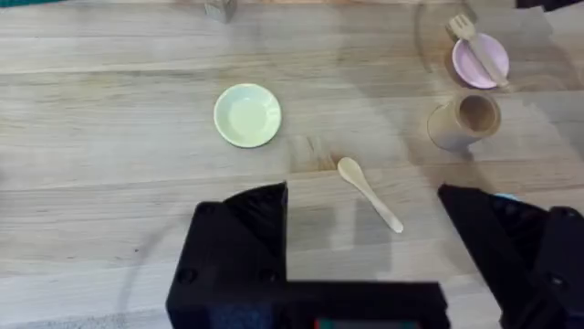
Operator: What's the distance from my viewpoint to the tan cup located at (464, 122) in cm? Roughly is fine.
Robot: 41 centimeters.
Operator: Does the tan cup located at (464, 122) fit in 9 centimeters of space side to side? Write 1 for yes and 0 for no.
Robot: 1
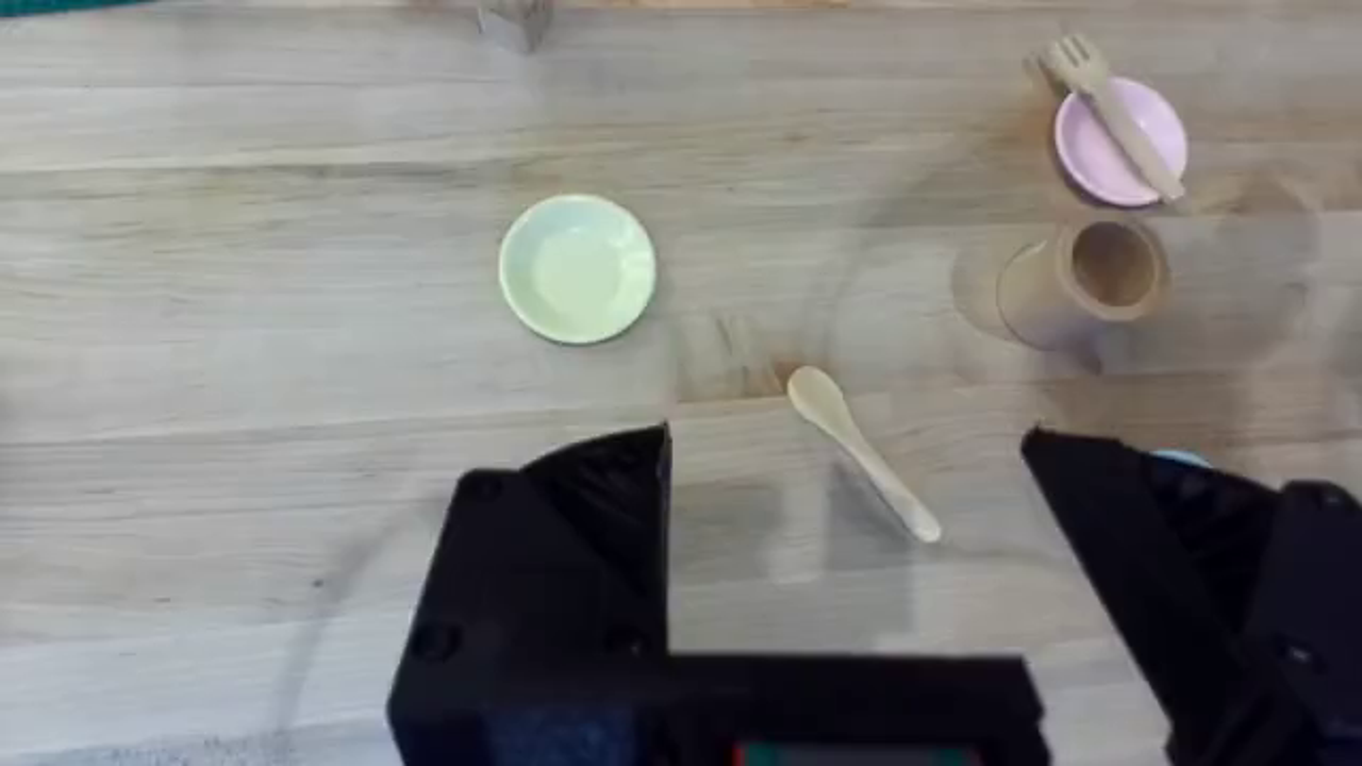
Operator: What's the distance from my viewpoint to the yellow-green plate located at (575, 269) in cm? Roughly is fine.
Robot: 40 centimeters.
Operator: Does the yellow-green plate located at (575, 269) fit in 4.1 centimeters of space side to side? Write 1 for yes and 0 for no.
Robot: 0
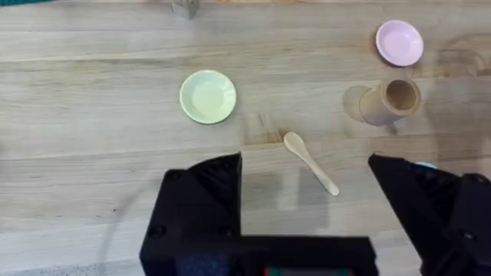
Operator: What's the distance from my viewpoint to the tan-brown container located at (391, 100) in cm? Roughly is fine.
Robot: 41 centimeters.
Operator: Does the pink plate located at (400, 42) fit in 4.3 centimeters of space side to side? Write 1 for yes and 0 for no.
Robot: 0
